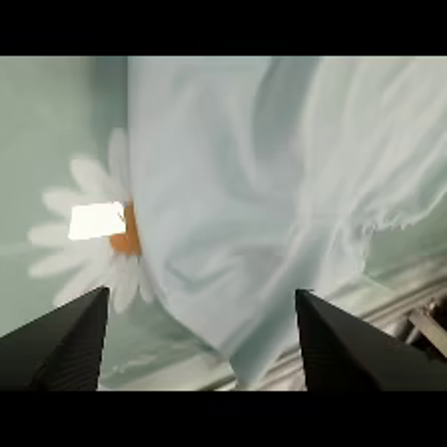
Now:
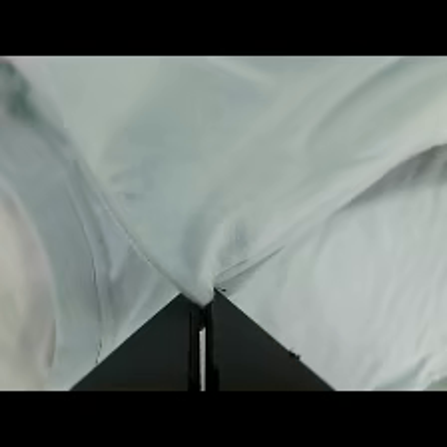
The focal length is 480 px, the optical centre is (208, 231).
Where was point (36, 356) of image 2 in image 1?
out of view
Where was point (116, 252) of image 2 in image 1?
out of view
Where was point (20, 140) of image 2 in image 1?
out of view
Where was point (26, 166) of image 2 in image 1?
out of view
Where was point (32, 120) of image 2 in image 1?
out of view
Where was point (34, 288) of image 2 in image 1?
out of view
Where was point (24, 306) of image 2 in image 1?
out of view
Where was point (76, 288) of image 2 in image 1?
out of view
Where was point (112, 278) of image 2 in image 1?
out of view
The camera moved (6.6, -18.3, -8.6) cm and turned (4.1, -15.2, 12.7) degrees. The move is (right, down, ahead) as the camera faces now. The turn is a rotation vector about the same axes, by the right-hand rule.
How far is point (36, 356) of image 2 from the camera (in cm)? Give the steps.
In image 1: out of view, so can't triangulate
Depth ≈ 25.1 cm
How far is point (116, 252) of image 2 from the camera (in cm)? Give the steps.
In image 1: out of view, so can't triangulate
Depth ≈ 25.5 cm
